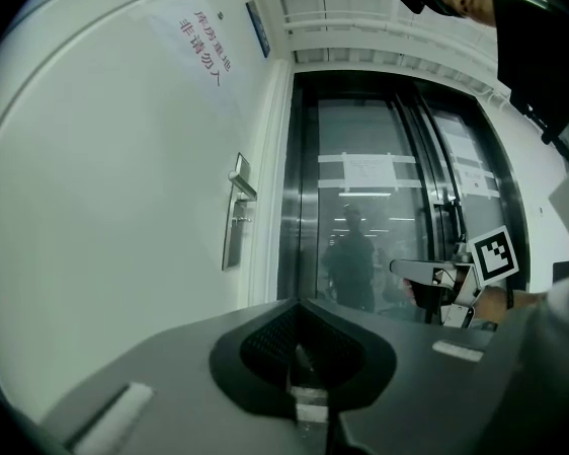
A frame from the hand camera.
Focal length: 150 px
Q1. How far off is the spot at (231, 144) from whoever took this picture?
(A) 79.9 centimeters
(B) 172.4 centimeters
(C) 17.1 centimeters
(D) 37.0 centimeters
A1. D

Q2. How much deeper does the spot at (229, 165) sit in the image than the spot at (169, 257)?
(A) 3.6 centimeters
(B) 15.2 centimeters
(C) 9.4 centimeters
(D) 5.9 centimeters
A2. B

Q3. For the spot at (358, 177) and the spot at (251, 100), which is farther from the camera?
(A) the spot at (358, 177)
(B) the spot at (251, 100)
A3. A

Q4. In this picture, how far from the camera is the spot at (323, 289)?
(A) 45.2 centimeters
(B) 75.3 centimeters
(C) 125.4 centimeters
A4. B

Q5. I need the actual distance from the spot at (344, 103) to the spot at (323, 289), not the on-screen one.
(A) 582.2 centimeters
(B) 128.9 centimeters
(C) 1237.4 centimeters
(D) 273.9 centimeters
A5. B

